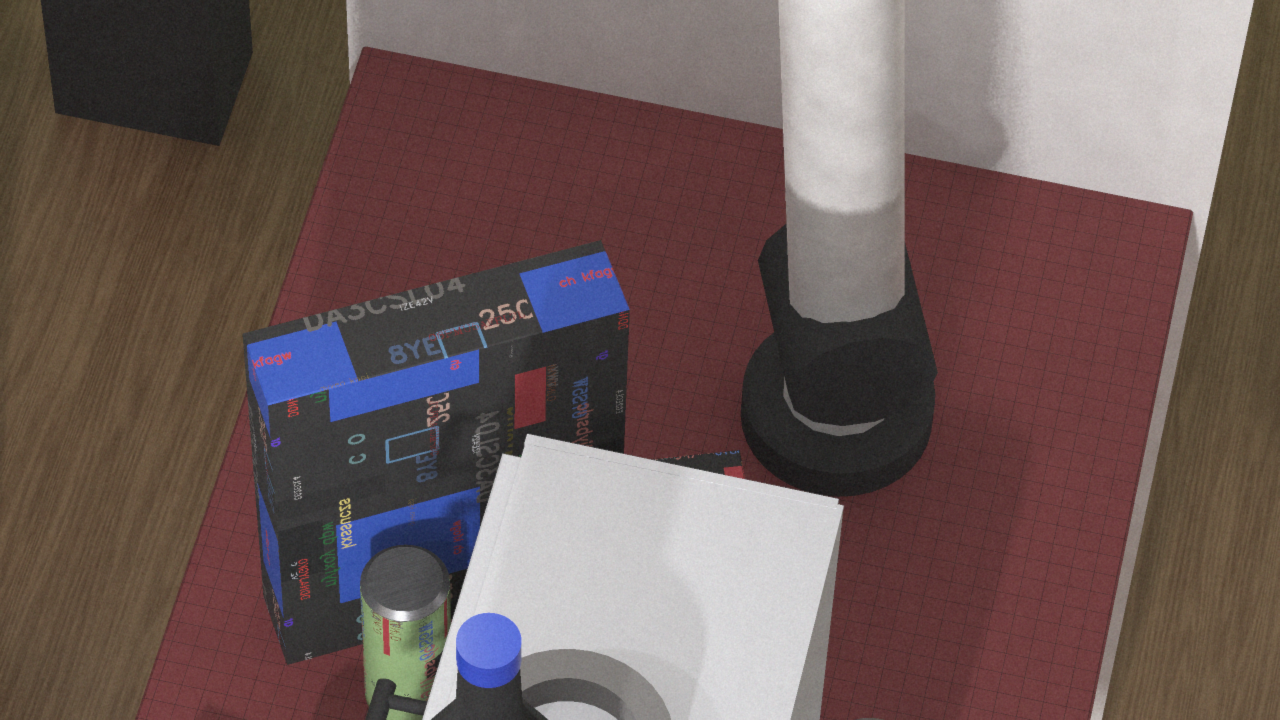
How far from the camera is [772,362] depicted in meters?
2.955

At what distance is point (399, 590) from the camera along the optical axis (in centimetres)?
273.6

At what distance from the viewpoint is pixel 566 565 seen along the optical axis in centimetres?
250.4

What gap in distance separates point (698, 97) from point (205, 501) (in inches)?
41.10

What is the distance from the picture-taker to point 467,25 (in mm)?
3092

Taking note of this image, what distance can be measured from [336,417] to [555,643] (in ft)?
0.825

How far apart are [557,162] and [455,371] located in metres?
0.449

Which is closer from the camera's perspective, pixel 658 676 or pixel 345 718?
pixel 658 676

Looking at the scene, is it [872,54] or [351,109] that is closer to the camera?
[872,54]

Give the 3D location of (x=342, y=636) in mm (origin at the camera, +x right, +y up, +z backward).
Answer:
(-182, -170, -2854)

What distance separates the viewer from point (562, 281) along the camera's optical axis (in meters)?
2.677

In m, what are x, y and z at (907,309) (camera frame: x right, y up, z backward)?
(0.163, 0.031, -2.840)

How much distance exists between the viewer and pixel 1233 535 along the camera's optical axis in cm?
401.6

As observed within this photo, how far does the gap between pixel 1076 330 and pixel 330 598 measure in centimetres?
53.8

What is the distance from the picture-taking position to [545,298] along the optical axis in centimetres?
267.0

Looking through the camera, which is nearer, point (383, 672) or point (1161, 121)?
point (383, 672)

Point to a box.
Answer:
[418, 423]

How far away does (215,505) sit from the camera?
2925mm
